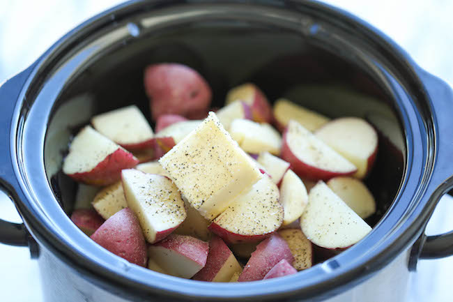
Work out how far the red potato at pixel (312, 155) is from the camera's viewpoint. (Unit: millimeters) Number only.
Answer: 527
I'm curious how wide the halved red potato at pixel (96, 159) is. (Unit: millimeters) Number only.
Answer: 44
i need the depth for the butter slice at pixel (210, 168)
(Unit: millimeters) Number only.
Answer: 461
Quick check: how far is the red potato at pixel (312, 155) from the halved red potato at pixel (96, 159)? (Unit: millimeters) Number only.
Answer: 143
